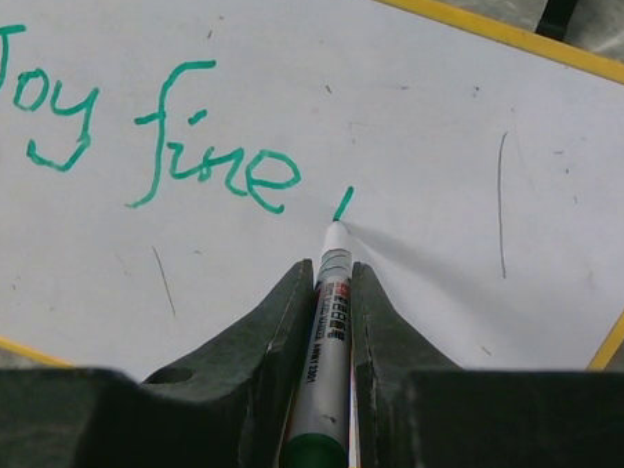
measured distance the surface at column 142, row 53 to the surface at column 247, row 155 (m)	0.052
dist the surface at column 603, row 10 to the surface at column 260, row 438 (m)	0.275
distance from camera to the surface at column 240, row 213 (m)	0.215
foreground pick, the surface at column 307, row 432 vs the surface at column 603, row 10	surface at column 307, row 432
